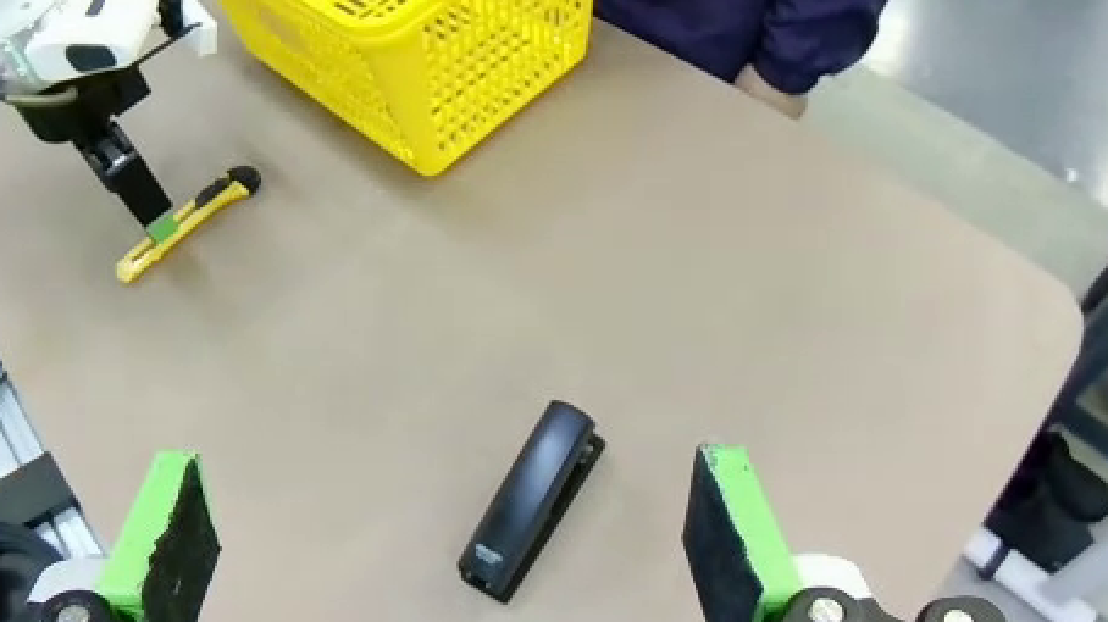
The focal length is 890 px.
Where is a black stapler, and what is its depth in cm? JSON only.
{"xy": [552, 464], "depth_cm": 47.7}
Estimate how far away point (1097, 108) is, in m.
1.696
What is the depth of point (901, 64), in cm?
191.1
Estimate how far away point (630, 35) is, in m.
0.775
